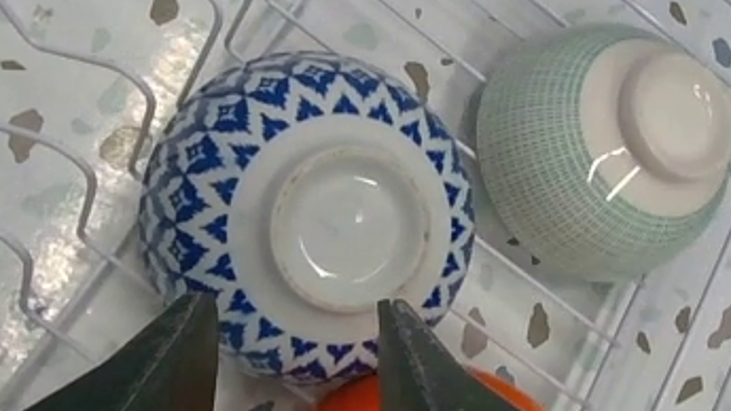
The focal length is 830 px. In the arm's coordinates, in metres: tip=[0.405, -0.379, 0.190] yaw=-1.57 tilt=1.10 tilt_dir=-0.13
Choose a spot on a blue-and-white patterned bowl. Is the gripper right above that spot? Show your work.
Blue-and-white patterned bowl: pixel (308, 191)
Spot straight below the gripper: (194, 351)
Error right in the image ≈ 0.022 m
Error up in the image ≈ 0.042 m
Image right, in the arm's axes = (cos(yaw), sin(yaw)) = (cos(-1.57), sin(-1.57)) = (0.001, -1.000)
Image up, in the arm's axes = (-sin(yaw), cos(yaw)) = (1.000, 0.001)
Move = error right * image right + error up * image up = 0.022 * (0.001, -1.000) + 0.042 * (1.000, 0.001) = (0.042, -0.022) m
Target = tip + move = (0.405, -0.379) + (0.042, -0.022) = (0.447, -0.401) m
Distance to move = sqrt(0.042^2 + (-0.022)^2) = 0.047 m
Lined up (within 0.02 m)? 0.047 >= 0.02, so no
